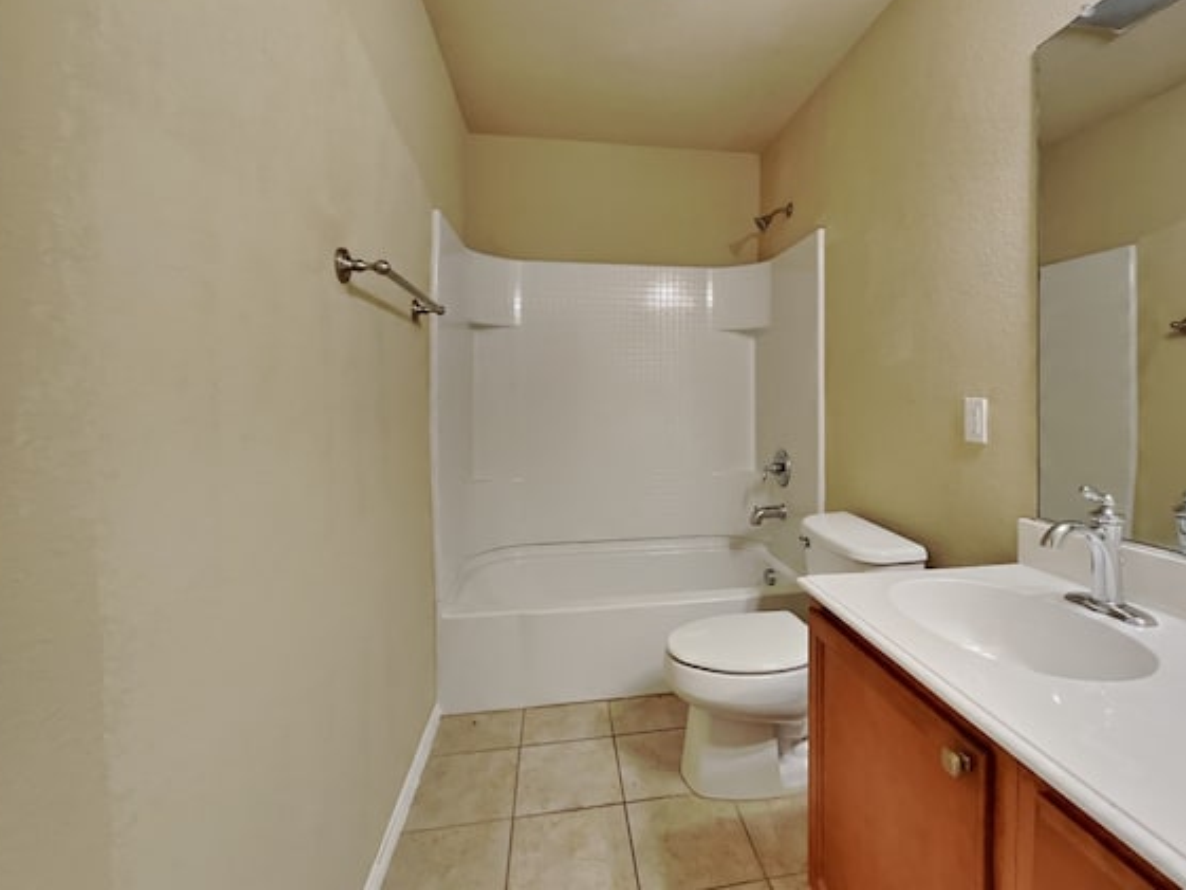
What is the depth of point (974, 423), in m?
1.357
